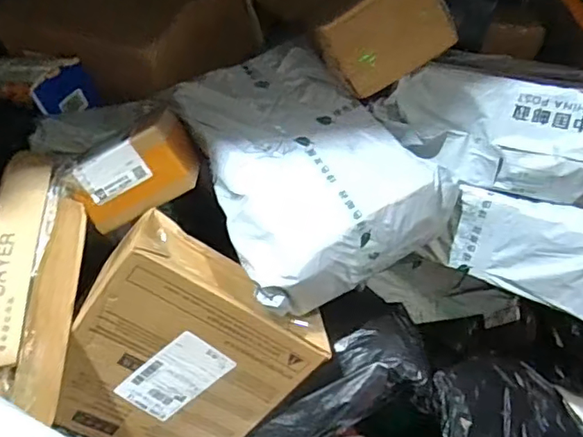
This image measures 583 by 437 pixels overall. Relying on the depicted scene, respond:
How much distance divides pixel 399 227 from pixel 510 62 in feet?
1.28

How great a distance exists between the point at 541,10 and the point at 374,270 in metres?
0.63

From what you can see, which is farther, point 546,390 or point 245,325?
point 546,390

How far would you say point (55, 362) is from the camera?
0.55 m

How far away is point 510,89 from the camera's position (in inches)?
24.44

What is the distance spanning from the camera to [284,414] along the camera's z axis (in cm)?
66.1

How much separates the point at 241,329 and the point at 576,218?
1.309ft

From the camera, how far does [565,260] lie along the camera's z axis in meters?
0.63

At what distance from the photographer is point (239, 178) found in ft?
2.00

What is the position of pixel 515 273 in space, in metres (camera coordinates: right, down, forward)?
(0.273, 0.067, 0.670)

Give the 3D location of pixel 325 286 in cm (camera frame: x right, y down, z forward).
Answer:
(3.8, 7.6, 61.9)

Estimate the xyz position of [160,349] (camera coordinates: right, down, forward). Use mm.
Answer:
(-144, 144, 602)

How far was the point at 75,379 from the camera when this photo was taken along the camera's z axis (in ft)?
2.00

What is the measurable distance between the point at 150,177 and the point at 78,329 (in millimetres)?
177

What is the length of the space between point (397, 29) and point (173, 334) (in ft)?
1.39

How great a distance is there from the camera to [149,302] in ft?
1.87

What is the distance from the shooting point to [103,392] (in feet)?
2.06

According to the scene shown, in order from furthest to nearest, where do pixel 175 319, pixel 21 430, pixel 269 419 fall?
pixel 269 419
pixel 175 319
pixel 21 430

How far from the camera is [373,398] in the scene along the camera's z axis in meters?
0.65

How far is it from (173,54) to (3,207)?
279 millimetres

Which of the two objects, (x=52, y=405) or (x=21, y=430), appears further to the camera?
(x=52, y=405)

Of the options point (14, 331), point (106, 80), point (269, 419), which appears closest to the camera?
point (14, 331)

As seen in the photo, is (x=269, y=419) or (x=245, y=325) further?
(x=269, y=419)
